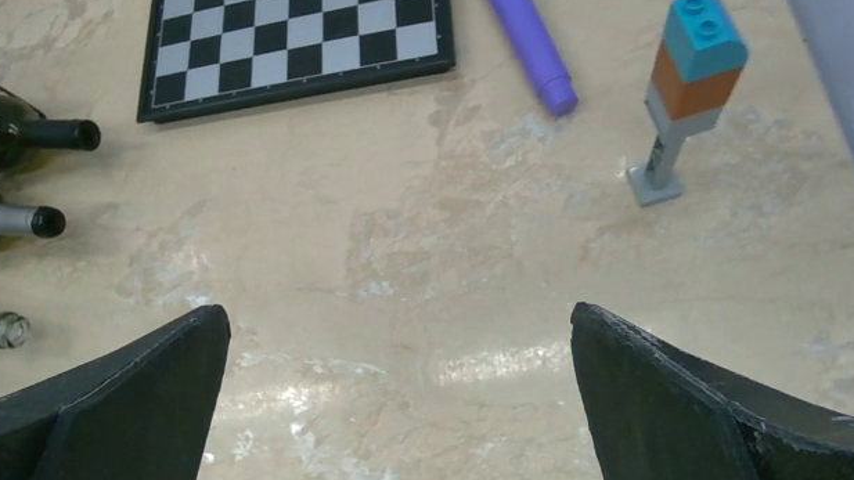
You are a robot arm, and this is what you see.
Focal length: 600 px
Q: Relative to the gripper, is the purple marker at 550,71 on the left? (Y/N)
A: N
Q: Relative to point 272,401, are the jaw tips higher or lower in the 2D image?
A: higher
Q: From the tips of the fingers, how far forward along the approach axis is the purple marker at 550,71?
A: 357mm
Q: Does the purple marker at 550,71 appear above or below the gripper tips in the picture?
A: above
